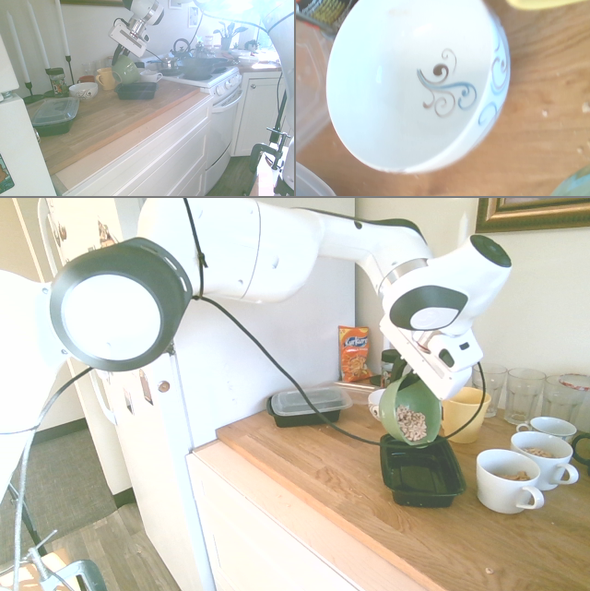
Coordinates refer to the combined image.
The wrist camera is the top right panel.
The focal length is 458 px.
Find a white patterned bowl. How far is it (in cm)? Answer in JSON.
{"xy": [415, 70], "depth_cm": 36.7}
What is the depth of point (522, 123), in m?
0.320
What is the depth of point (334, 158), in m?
0.419
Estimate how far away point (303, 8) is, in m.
0.350
